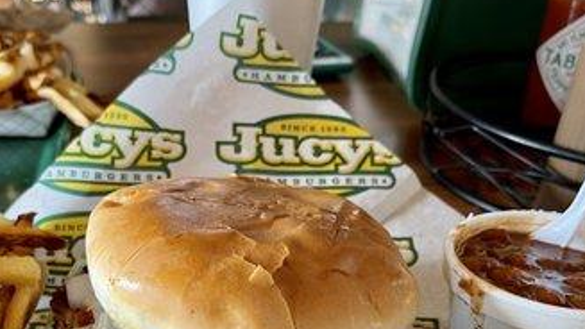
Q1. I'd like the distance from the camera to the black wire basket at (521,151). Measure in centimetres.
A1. About 54.6 cm.

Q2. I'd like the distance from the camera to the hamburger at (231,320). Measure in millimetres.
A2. About 347 mm.

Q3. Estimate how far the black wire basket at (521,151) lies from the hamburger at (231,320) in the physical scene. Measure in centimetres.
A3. About 26.5 cm.

